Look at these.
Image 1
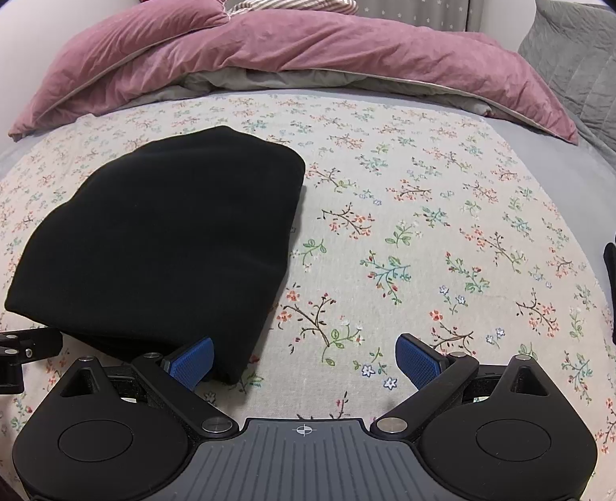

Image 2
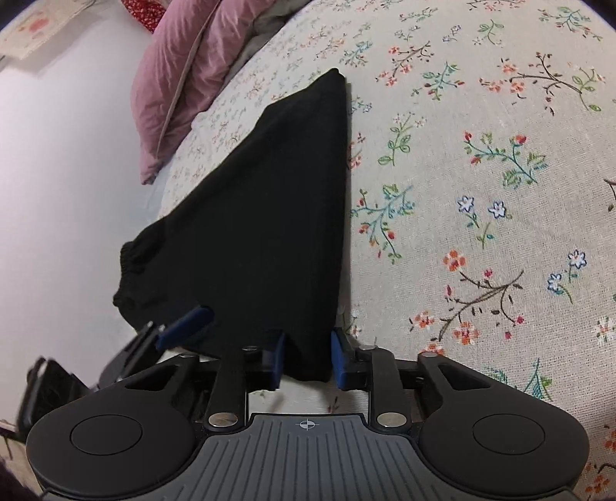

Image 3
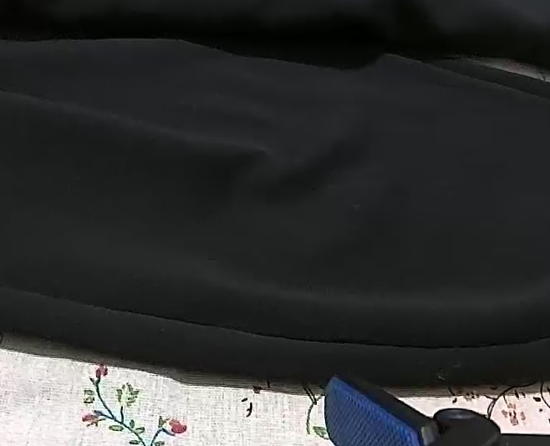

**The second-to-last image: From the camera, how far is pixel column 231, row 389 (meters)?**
The z-distance from the camera to pixel column 231, row 389 is 0.068 metres.

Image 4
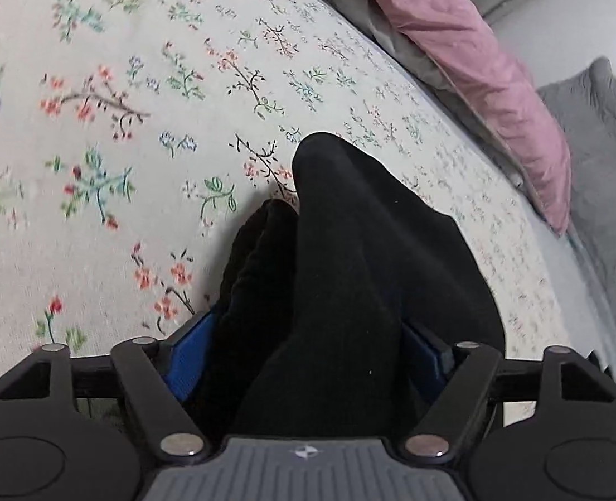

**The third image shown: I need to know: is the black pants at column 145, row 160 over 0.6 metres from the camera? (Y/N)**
N

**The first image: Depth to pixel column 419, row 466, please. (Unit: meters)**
The depth of pixel column 419, row 466 is 0.042 metres.

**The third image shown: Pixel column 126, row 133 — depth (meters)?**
The range from the camera to pixel column 126, row 133 is 0.247 metres.

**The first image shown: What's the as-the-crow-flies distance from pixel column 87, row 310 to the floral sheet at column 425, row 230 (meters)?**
The distance separating pixel column 87, row 310 and the floral sheet at column 425, row 230 is roughly 0.282 metres.

